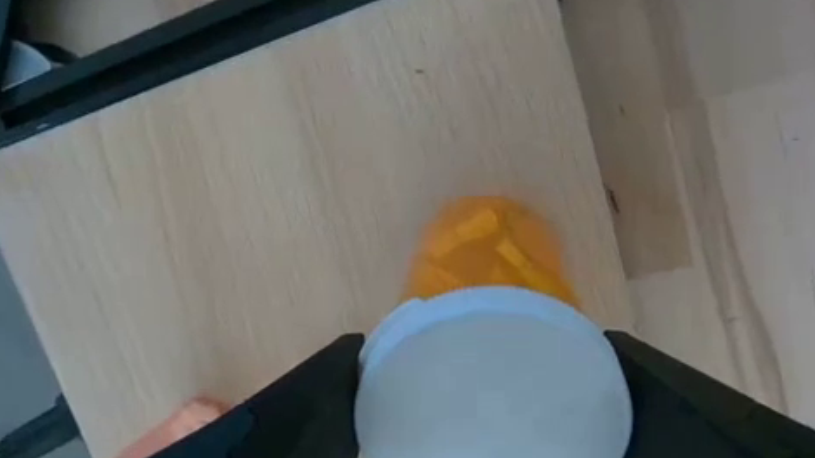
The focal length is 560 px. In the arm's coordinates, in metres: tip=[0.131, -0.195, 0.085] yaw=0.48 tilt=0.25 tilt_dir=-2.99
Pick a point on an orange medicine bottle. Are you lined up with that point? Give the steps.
Orange medicine bottle: at (495, 380)
Spot straight below the gripper: (480, 356)
Gap right in the image ~ 0.005 m
Gap up in the image ~ 0.008 m (measured in the arm's xy plane; from this camera angle, the point appears below the landing spot)
Image right, in the arm's axes = (cos(yaw), sin(yaw)) = (cos(0.48), sin(0.48)) = (0.887, 0.462)
Image up, in the arm's axes = (-sin(yaw), cos(yaw)) = (-0.462, 0.887)
Move = gap right * image right + gap up * image up = 0.005 * (0.887, 0.462) + 0.008 * (-0.462, 0.887) = (0.001, 0.009) m
Target = tip + move = (0.131, -0.195) + (0.001, 0.009) = (0.132, -0.186) m
Length of the move = sqrt(0.001**2 + 0.009**2) = 0.009 m
Lined up (within 0.02 m)? 0.009 < 0.02, so yes
